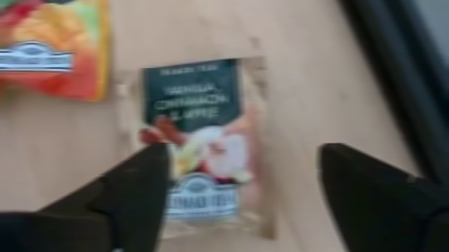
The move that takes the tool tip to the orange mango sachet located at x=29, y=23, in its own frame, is 0.095 meters left, 0.038 meters up and 0.047 meters forward.
